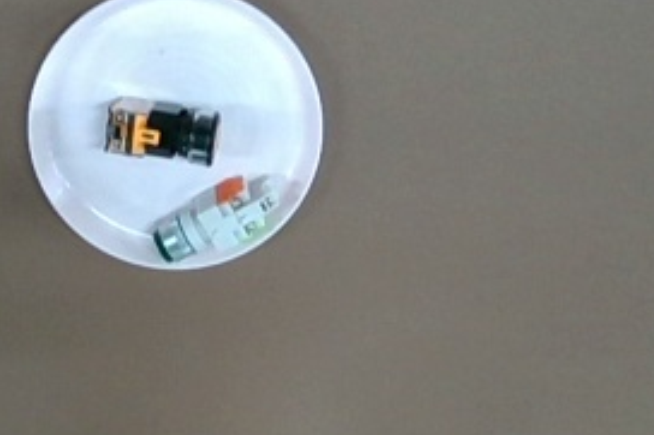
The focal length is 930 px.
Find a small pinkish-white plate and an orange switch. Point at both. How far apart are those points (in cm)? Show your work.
Small pinkish-white plate: at (82, 186), depth ≈ 60.5 cm
Orange switch: at (162, 130), depth ≈ 56.3 cm
Gap in the image plane ≈ 6.5 cm
Depth gap = 60.5 - 56.3 = 4.2 cm
Distance = √(gap in the image plane² + depth gap²) = √(6.5² + 4.2²) = 7.7 cm
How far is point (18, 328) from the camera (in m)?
0.635
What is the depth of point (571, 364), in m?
0.656
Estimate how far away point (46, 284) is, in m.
0.627
